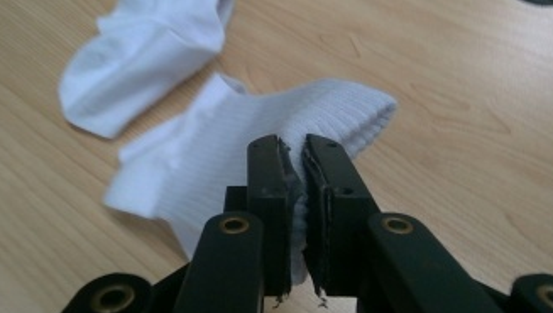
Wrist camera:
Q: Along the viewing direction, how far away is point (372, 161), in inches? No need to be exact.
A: 8 inches
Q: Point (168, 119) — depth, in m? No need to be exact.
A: 0.23 meters
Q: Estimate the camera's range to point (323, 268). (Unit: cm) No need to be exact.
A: 8 centimeters
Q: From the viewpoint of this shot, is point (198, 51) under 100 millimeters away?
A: No
